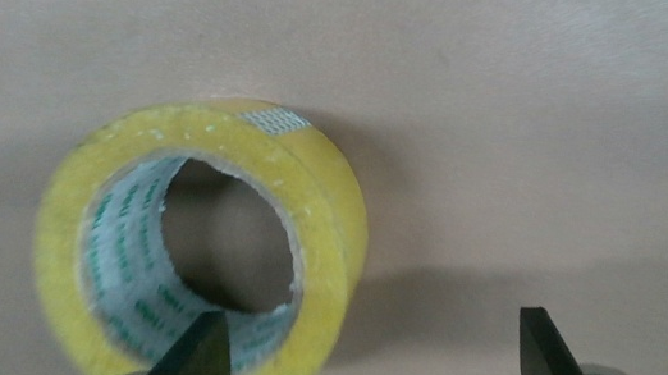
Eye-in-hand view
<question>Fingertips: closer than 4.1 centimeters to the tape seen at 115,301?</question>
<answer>Nope</answer>
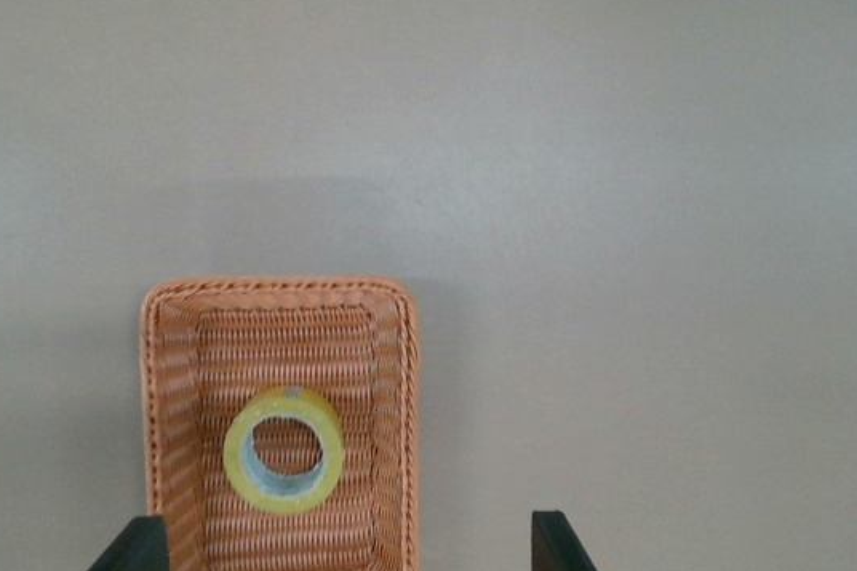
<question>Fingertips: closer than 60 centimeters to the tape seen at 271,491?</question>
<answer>Yep</answer>
